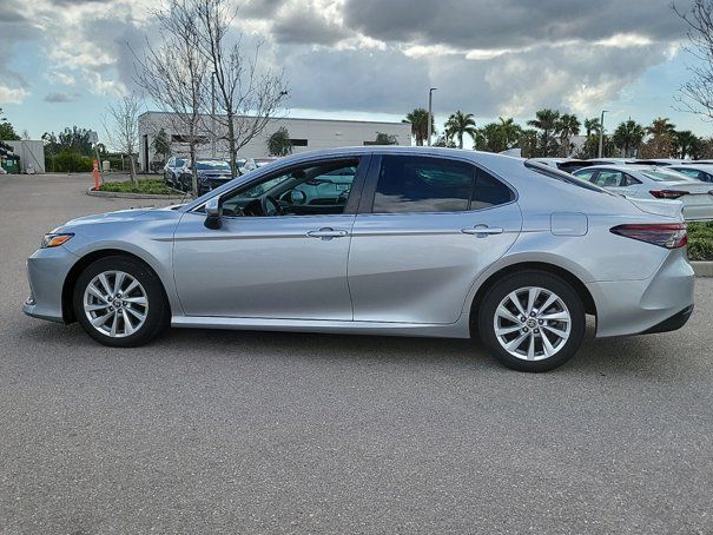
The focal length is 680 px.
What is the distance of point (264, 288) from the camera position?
5.09 metres

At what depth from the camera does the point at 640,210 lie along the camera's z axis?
15.6ft

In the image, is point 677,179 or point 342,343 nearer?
point 342,343

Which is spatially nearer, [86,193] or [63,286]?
[63,286]

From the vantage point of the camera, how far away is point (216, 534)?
2.76 m

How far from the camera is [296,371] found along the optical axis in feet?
15.9

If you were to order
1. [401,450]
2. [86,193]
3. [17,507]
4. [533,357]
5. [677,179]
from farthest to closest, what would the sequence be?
[86,193], [677,179], [533,357], [401,450], [17,507]

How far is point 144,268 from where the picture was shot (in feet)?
17.4

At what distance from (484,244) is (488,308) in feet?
1.49

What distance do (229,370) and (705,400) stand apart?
3.18 m

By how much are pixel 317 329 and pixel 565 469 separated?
2252 millimetres

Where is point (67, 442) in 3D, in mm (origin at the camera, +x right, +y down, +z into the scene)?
(-1530, 927, 3612)

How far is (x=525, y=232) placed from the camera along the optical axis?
15.5 ft

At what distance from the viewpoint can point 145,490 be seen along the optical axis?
311cm

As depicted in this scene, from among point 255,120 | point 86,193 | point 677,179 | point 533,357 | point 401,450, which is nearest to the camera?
point 401,450

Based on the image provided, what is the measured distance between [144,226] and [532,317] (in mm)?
3017

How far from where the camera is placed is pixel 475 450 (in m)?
3.55

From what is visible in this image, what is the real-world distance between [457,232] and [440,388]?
110 centimetres

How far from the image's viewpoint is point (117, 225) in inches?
212

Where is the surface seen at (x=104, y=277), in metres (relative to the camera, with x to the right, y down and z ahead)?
(-1.98, 0.08, 5.34)

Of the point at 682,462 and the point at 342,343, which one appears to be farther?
the point at 342,343

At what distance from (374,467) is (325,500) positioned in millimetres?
392

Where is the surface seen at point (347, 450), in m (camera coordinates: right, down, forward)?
(-0.05, 0.95, 3.54)
